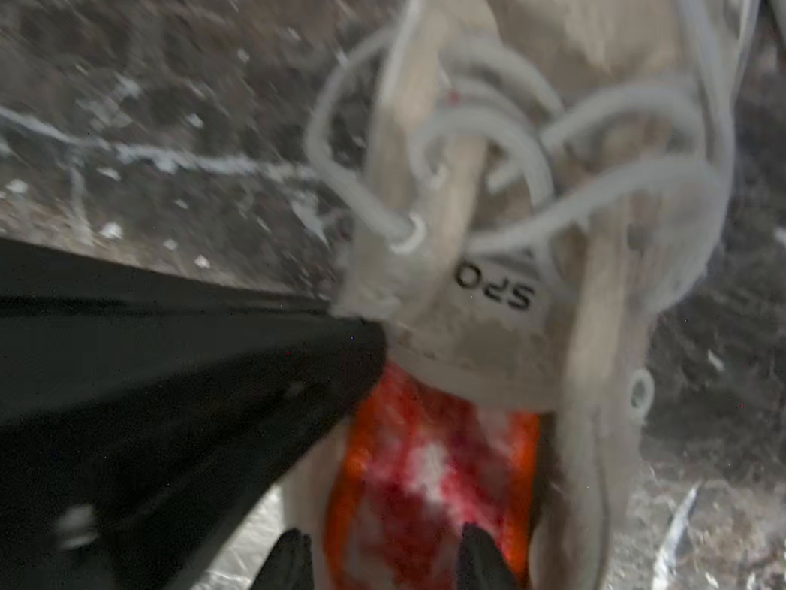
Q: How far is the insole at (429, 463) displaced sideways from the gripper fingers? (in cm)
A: right by 1.3cm
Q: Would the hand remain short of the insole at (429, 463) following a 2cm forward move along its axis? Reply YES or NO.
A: YES
